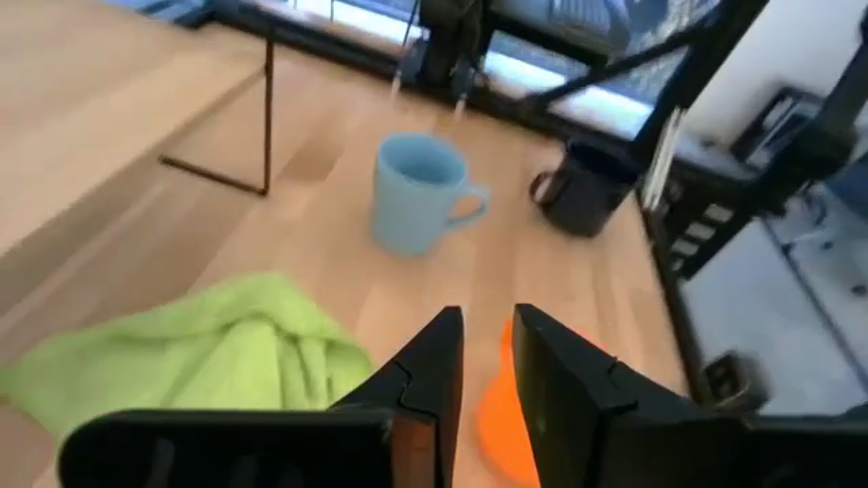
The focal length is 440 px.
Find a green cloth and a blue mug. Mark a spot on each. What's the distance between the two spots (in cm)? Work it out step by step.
Green cloth: at (239, 347), depth ≈ 30.4 cm
Blue mug: at (421, 214), depth ≈ 41.0 cm
Gap across the image ≈ 15.8 cm
Depth gap = 41.0 - 30.4 = 10.6 cm
Distance = sqrt(gap across the image^2 + depth gap^2) = sqrt(15.8^2 + 10.6^2) = 19.0 cm
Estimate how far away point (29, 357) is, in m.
0.29
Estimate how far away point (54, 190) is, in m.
0.21
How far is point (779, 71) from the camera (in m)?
2.88
